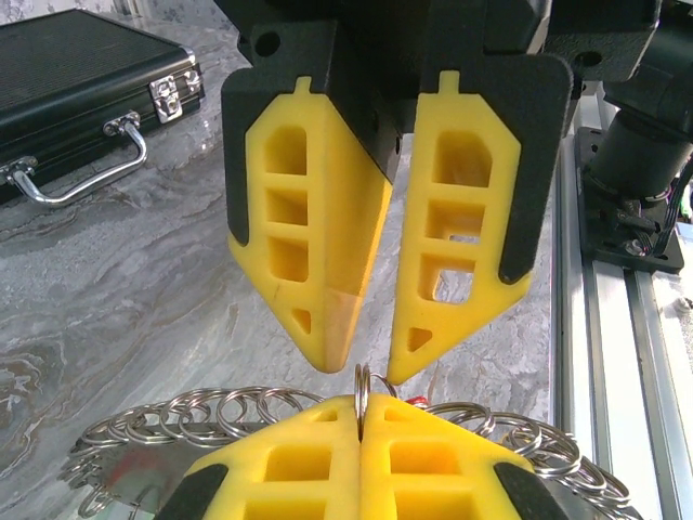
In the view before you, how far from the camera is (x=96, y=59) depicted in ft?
1.277

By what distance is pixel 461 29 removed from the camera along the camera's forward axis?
76mm

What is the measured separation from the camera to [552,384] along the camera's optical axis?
247 mm

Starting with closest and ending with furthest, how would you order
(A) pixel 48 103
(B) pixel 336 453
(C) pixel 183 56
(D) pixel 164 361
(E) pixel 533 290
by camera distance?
(B) pixel 336 453 → (D) pixel 164 361 → (E) pixel 533 290 → (A) pixel 48 103 → (C) pixel 183 56

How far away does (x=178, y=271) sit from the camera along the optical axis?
0.297 m

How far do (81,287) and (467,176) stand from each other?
285 mm

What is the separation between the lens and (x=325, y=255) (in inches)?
3.72

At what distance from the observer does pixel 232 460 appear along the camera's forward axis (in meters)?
0.066

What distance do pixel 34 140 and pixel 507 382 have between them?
0.388 meters

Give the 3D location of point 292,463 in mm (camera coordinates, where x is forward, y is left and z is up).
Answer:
(73, 10, -35)

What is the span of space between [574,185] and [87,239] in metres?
0.413

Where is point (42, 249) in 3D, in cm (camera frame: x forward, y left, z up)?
(30.7, 22.6, 0.8)

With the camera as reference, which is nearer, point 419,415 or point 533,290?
point 419,415

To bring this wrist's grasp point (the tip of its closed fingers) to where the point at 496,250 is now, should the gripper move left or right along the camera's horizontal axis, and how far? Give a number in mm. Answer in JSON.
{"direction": "right", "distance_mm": 26}

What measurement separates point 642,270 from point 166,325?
33.8 cm

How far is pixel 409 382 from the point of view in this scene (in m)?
0.244

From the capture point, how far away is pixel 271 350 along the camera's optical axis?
25.6 centimetres

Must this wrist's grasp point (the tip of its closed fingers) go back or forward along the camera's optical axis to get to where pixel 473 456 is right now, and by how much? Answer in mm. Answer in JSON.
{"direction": "back", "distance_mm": 28}

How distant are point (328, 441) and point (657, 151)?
0.361m

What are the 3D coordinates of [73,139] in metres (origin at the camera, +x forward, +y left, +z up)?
(0.355, 0.236, 0.103)

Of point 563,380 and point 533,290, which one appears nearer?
point 563,380

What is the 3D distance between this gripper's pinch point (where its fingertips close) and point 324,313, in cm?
2.5

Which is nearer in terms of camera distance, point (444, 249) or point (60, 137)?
point (444, 249)

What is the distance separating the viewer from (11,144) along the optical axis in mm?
319

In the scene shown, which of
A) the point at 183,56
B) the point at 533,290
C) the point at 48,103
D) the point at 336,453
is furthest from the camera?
the point at 183,56

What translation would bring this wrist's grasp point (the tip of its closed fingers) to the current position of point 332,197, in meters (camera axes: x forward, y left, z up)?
(0.003, 0.006, 0.049)

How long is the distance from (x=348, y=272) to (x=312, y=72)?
0.156ft
